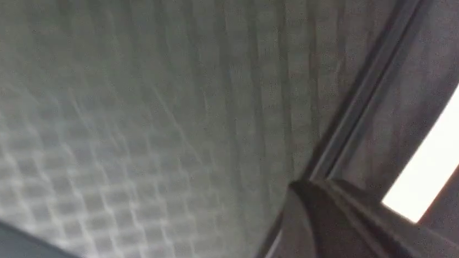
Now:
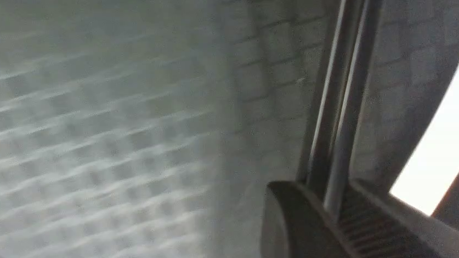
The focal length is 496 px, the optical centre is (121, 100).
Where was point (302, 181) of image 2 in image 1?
on the gripper
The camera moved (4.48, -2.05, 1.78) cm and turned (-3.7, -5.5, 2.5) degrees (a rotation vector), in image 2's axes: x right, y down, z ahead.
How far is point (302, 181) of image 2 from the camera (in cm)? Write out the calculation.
Same point in image 1: it moves with the camera, so can't triangulate
Estimated depth: about 11.8 cm
